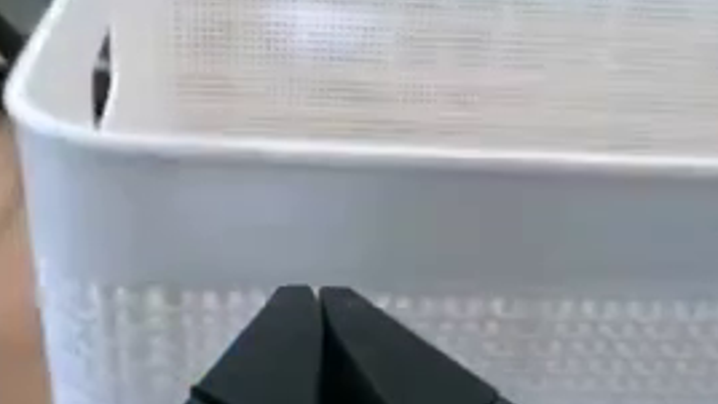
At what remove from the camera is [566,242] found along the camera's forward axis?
123 mm

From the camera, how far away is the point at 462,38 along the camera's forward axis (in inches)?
16.14

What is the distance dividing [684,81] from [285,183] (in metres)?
0.36

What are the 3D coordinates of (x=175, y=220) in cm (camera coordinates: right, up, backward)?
(-2.4, -0.2, -11.3)

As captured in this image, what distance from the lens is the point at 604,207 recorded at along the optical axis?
122 millimetres

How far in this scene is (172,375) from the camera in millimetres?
125

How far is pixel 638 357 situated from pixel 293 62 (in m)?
0.29

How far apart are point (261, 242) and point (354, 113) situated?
298mm

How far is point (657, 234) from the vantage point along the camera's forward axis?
0.12 metres

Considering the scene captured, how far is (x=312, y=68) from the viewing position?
402mm

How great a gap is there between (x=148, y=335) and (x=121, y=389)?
0.035 ft

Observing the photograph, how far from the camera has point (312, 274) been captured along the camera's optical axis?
0.12 m

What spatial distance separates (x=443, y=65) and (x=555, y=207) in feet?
0.98

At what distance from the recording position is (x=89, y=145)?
0.11m

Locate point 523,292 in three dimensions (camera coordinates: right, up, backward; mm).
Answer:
(22, -13, -126)

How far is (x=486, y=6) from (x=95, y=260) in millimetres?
321

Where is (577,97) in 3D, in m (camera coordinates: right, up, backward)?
(0.100, 0.049, -0.427)

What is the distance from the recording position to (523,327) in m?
0.13
